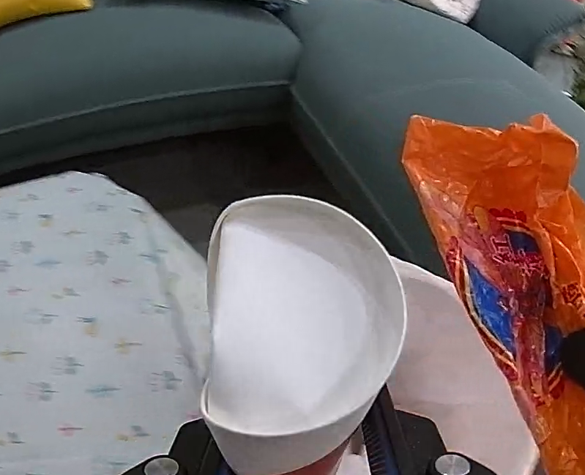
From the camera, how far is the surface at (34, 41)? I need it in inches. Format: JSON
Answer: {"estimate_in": 28.8}
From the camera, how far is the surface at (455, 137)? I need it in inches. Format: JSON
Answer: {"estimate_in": 6.3}
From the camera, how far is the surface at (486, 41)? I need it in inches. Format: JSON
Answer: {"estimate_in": 44.4}
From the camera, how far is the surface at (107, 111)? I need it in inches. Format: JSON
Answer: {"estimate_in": 30.9}
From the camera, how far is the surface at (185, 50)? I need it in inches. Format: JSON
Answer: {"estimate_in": 32.1}
